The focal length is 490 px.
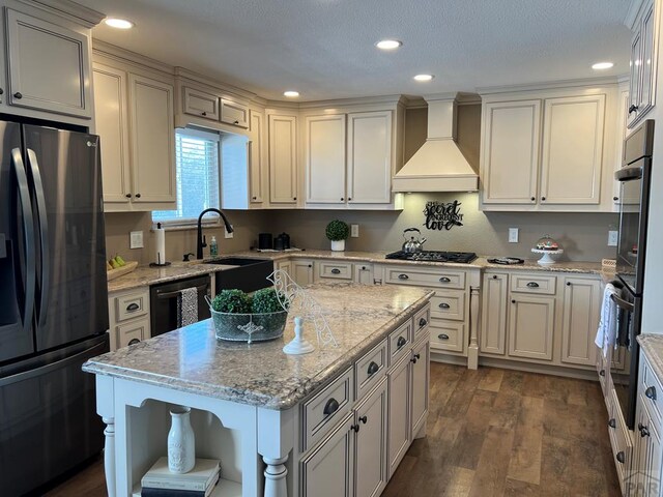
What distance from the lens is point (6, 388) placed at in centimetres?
216

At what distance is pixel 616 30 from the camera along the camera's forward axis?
2807 mm

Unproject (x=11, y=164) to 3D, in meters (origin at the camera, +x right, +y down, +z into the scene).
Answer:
(-1.39, -0.37, 2.13)

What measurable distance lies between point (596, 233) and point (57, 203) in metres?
4.09

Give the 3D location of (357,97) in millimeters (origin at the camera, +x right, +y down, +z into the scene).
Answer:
(253, -1442, 4676)

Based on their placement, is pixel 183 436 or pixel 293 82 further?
pixel 293 82

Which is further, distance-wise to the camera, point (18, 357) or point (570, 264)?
point (570, 264)

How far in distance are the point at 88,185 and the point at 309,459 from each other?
5.93 feet

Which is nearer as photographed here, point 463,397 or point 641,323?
point 641,323

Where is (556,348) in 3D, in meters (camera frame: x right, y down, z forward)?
(1.83, 0.81, 3.97)

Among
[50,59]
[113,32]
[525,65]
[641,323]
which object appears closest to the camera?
[641,323]

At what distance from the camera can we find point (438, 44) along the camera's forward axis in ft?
10.1

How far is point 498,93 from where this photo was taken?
4.19 meters

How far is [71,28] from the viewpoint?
8.34 ft

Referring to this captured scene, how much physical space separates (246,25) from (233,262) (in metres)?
2.22

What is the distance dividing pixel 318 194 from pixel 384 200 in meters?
0.70

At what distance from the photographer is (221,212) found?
4.41m

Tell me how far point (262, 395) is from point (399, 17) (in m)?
2.18

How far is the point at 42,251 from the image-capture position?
2.24 m

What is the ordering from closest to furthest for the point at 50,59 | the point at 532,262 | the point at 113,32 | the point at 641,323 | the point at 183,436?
1. the point at 183,436
2. the point at 641,323
3. the point at 50,59
4. the point at 113,32
5. the point at 532,262

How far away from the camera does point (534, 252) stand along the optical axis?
4.40 metres

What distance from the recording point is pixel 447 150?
4449 mm

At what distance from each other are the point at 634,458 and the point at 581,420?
1325mm
